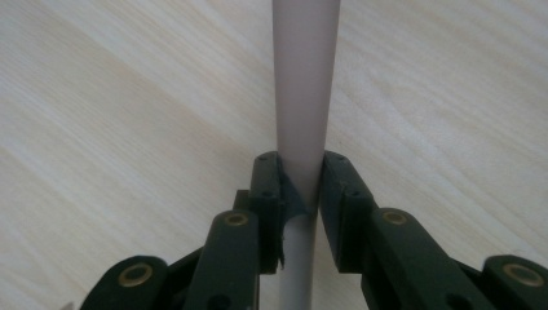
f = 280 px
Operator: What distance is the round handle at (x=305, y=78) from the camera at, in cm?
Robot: Roughly 7.1 cm.
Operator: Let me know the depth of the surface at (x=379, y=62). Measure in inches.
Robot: I'd say 5.3 in.
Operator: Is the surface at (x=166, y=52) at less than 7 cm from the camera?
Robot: no
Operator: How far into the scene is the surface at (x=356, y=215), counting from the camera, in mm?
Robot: About 74 mm from the camera.
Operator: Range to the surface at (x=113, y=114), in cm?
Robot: The surface at (x=113, y=114) sits about 15.3 cm away.
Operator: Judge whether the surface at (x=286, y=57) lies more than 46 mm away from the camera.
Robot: yes
